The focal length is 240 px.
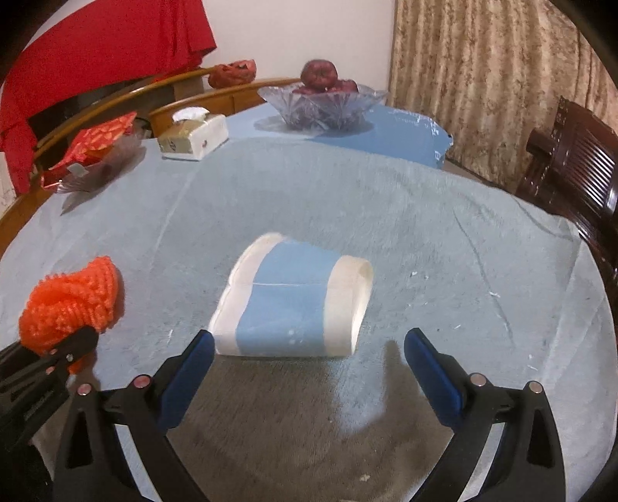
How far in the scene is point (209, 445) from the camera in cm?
8.8

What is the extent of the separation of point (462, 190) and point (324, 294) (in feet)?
0.730

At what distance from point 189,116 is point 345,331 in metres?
0.420

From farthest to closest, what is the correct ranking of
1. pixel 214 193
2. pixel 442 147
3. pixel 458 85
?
pixel 458 85, pixel 442 147, pixel 214 193

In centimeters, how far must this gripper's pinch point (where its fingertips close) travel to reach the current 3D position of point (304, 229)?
9.5

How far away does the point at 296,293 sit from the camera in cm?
10.7

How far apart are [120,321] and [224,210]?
0.145 meters

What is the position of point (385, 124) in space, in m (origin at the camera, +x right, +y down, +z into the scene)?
(0.184, -0.333, 0.478)

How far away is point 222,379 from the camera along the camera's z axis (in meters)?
0.115

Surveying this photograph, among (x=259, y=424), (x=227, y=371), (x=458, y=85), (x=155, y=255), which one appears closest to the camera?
(x=259, y=424)

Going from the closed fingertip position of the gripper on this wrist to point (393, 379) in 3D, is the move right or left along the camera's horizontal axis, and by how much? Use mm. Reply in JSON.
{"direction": "right", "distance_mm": 45}

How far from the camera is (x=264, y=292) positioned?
0.114 meters

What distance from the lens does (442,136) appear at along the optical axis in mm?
620

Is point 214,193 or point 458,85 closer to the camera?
point 214,193

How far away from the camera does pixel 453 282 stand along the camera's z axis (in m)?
0.154

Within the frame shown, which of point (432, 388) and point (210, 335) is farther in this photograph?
point (210, 335)

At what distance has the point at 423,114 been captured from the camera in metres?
1.624

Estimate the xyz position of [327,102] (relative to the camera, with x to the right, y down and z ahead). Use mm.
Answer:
(30, -268, 329)

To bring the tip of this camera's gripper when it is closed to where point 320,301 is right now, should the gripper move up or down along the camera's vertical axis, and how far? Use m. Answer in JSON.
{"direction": "up", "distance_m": 0.020}

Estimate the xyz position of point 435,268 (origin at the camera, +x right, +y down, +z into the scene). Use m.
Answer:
(0.096, 0.005, 0.163)

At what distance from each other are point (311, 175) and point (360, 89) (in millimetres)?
372

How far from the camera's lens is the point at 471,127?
1.340 metres

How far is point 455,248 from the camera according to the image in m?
0.176

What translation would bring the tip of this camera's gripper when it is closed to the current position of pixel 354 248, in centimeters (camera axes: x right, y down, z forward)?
(3.4, -4.8, 5.2)

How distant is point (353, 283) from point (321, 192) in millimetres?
158

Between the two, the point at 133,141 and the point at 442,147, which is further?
the point at 442,147

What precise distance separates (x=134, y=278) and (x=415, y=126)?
0.655 metres
